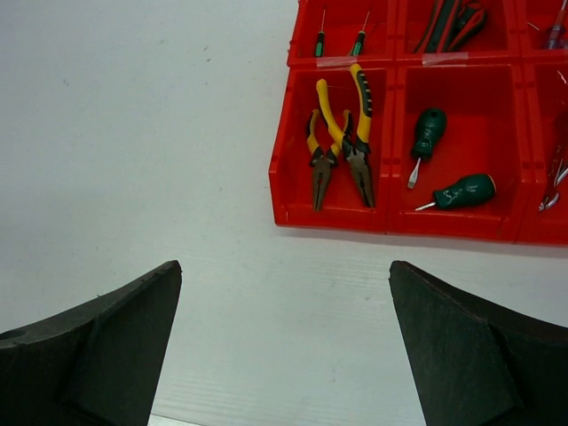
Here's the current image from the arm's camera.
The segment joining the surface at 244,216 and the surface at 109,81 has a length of 35.7 centimetres.
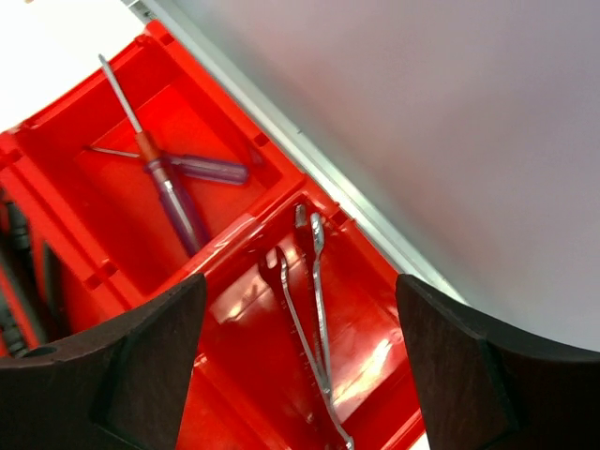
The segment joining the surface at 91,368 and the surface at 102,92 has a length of 25.6 centimetres.
